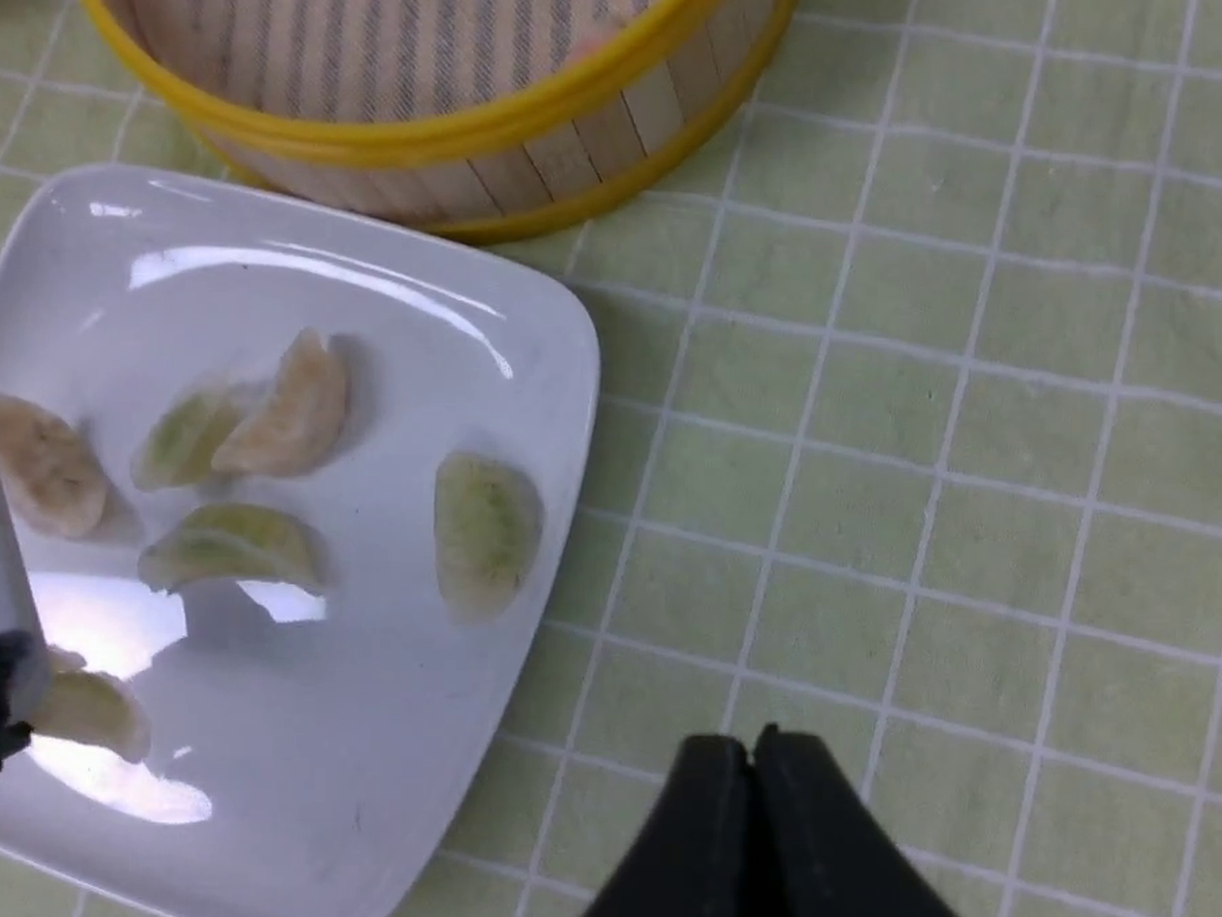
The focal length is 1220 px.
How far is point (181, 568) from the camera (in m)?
0.410
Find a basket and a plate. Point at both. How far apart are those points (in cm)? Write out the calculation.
Basket: pixel (469, 119), depth ≈ 37.7 cm
Plate: pixel (325, 701), depth ≈ 40.3 cm
Difference in the image plane ≈ 19.0 cm
Depth difference = 40.3 - 37.7 = 2.6 cm
Straight-line distance = √(difference in the image plane² + depth difference²) = √(19.0² + 2.6²) = 19.2 cm
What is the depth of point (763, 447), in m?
0.409
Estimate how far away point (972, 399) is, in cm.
40.3
